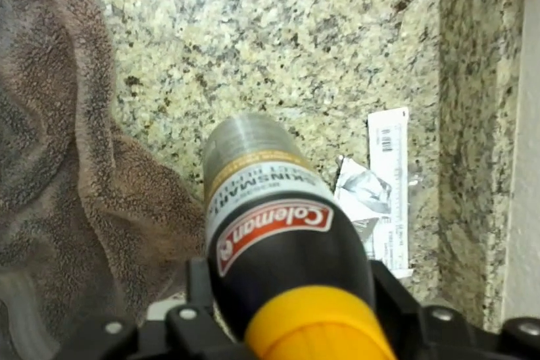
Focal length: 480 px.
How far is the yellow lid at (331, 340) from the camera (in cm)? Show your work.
True size: about 3.4 cm
Endpoints: (245, 340), (387, 340)
Size in the image = 387 - 245 = 142 px
Depth = focal length * true size / size in the image = 480 * 3.4 / 142 = 11.5 cm
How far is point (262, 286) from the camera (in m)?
0.132
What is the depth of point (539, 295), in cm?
40.0
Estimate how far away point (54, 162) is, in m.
0.393
